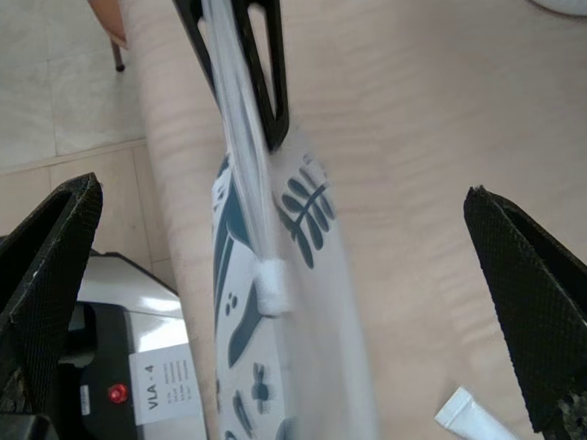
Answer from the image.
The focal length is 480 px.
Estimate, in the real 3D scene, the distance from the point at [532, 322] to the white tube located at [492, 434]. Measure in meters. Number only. 0.153
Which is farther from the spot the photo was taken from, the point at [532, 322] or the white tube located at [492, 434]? white tube located at [492, 434]
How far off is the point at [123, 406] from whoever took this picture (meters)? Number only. 0.716
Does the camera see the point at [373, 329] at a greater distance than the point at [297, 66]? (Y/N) N
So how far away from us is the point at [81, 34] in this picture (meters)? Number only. 1.381
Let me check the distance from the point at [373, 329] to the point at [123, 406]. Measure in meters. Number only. 0.612
